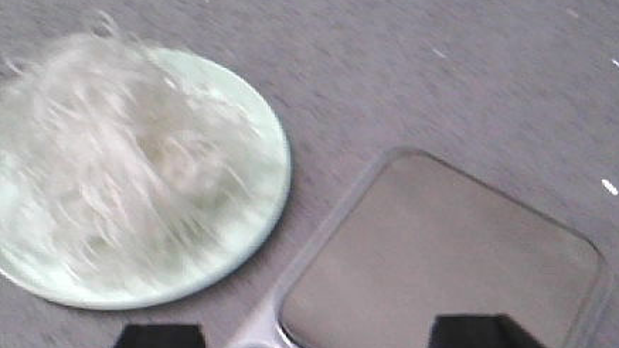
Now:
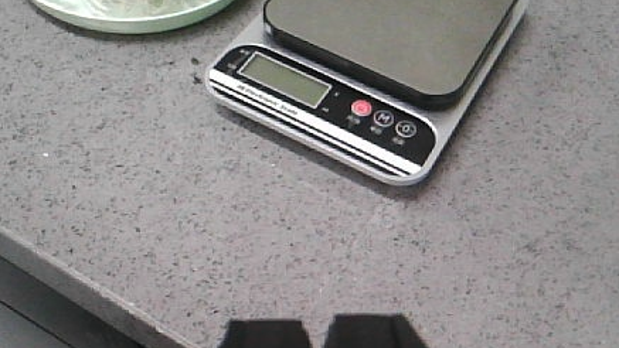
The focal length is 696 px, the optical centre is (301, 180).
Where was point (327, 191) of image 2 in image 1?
out of view
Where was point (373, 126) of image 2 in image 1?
out of view
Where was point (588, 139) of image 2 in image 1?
out of view
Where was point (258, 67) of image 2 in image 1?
out of view
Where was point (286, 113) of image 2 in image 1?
out of view
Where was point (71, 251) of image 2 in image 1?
out of view
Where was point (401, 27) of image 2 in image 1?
hidden
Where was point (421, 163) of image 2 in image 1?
out of view
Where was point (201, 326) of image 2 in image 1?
out of view
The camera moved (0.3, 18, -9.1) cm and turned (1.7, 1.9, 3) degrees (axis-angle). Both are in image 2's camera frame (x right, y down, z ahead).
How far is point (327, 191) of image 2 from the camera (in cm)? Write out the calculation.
Match in image 1: out of view, so can't triangulate
Estimated depth ≈ 40.0 cm
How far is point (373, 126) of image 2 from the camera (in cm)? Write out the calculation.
Match in image 1: out of view, so can't triangulate
Estimated depth ≈ 40.4 cm
